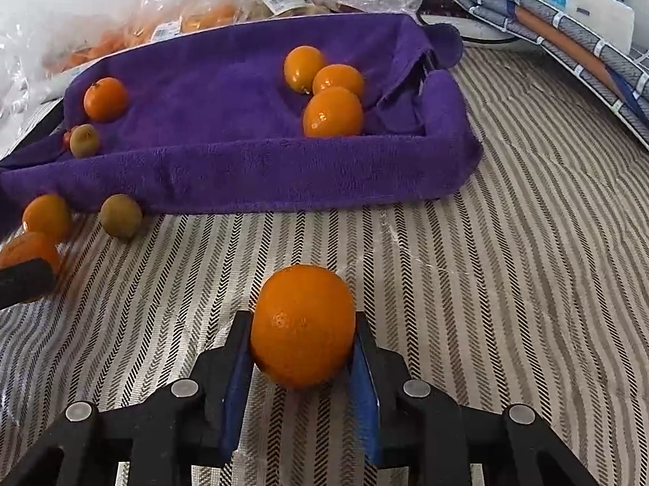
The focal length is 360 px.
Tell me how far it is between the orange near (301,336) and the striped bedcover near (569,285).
12.2cm

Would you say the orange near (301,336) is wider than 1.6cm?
yes

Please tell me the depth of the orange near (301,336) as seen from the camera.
9.6cm

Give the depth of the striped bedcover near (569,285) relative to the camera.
12.2cm

